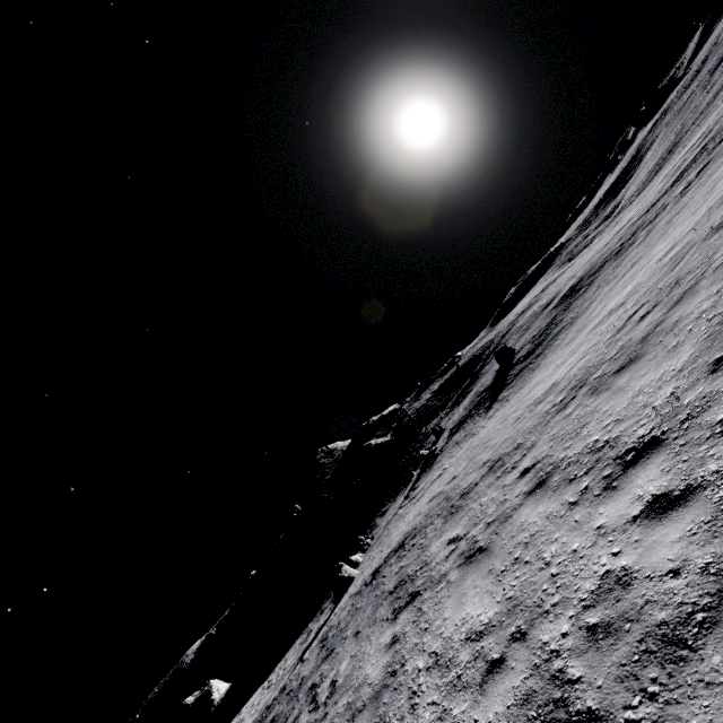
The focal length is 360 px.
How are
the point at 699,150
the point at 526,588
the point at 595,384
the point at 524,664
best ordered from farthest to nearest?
the point at 699,150
the point at 595,384
the point at 526,588
the point at 524,664

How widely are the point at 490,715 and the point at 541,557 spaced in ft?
5.61

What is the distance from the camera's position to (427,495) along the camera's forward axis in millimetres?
17656

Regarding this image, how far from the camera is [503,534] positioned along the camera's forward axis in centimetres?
586

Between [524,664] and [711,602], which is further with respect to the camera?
[524,664]

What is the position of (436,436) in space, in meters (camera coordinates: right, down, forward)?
(7.14, 7.14, 34.34)

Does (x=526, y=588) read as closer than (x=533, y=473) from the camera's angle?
Yes

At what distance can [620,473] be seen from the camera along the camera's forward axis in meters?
4.13

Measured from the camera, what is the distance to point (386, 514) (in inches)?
1302

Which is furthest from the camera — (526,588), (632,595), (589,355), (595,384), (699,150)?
(699,150)

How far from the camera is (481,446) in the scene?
14.2 m

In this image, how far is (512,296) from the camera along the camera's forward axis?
64.4m

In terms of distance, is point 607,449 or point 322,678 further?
point 322,678

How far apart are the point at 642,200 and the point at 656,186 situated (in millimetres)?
2021

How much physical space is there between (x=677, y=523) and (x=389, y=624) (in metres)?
6.86

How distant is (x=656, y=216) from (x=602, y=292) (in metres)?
5.04

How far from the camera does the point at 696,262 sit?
701cm

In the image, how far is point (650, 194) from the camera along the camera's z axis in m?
26.6

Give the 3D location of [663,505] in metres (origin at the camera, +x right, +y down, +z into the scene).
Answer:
(2.66, 1.27, 3.18)

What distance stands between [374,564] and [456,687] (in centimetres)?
1408

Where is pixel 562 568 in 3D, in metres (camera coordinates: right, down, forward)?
(2.12, 2.19, 3.82)

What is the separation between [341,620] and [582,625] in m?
13.6

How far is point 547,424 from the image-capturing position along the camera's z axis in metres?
8.25
